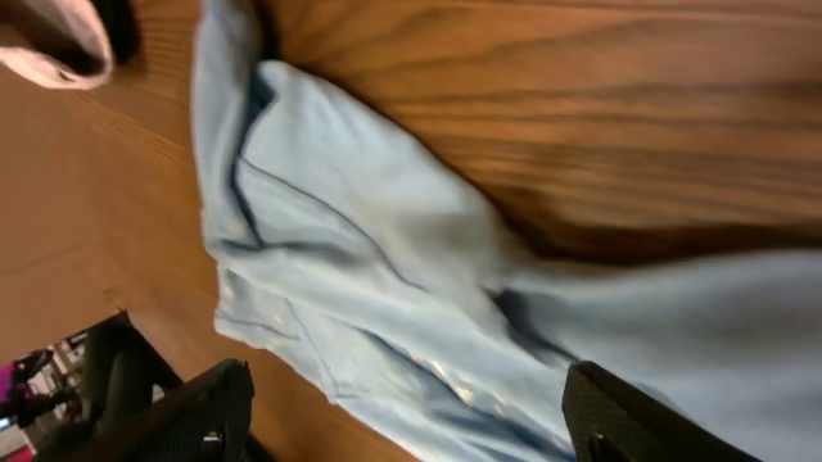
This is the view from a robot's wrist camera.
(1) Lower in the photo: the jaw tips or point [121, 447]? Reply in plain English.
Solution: In the photo, point [121, 447] appears lower than the jaw tips.
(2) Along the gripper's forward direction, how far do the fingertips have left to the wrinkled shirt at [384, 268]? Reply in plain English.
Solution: The approach-axis offset between the TCP and the wrinkled shirt at [384, 268] is 11.0 centimetres.
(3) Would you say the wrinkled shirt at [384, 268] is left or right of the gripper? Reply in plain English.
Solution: From the hand's current position, the wrinkled shirt at [384, 268] is to the left.
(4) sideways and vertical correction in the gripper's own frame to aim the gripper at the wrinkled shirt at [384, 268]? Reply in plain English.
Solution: In the gripper frame, pointing the fingers straight at the wrinkled shirt at [384, 268] calls for a shift of 1.2 centimetres to the left and 3.4 centimetres down.
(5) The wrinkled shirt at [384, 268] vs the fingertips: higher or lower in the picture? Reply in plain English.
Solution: In the picture, the wrinkled shirt at [384, 268] appears higher than the fingertips.
